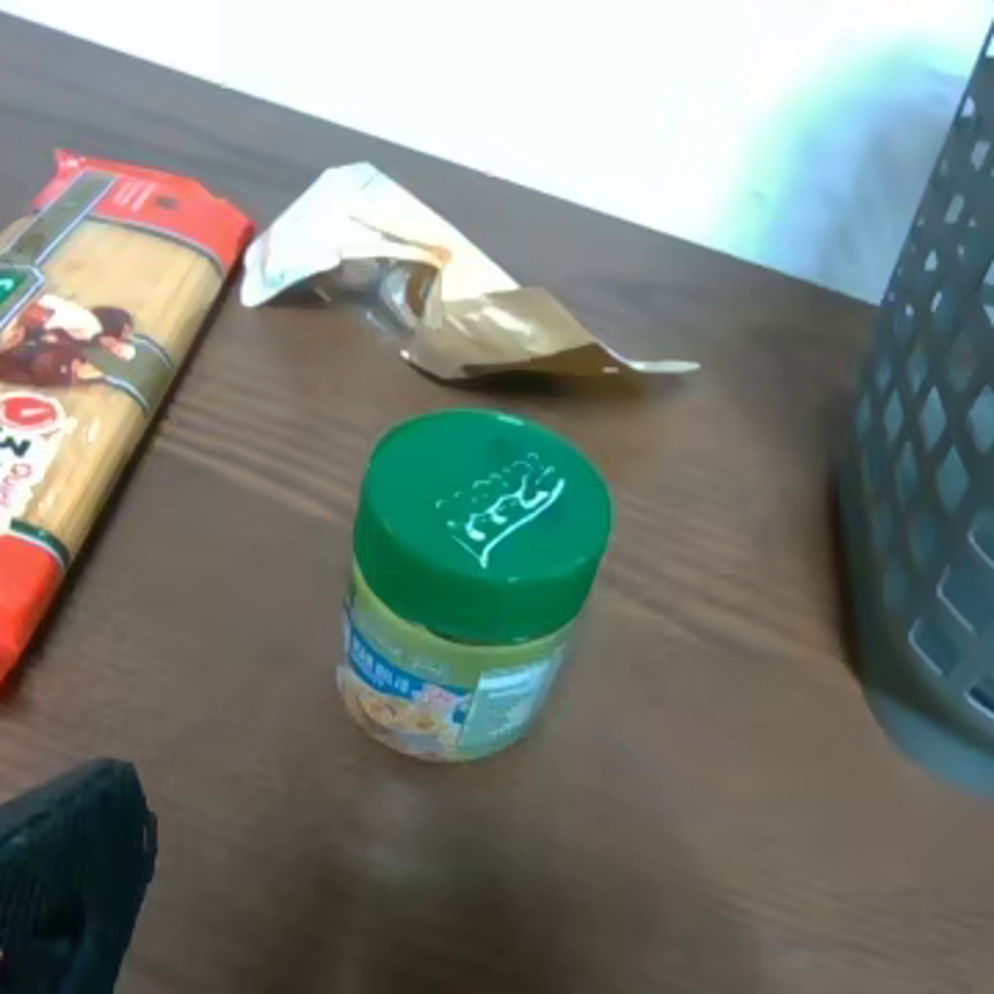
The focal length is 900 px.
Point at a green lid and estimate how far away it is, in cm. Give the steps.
Position in the image: (484, 501)
Edge pixels: (362, 487), (597, 566)
Size in pixels = sqrt((597 - 362)**2 + (566 - 487)**2) = 248 px
Actual size ~ 6.1 cm
Depth = focal length * actual size / size in pixels = 900 * 6.1 / 248 = 22.1 cm
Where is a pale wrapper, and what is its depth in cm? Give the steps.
Position in the image: (357, 238)
Edge pixels: (273, 221), (673, 372)
Size in pixels = sqrt((673 - 273)**2 + (372 - 221)**2) = 428 px
Actual size ~ 20.2 cm
Depth = focal length * actual size / size in pixels = 900 * 20.2 / 428 = 42.5 cm
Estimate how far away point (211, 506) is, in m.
0.32
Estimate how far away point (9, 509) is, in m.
0.26
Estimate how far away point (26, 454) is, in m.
0.27
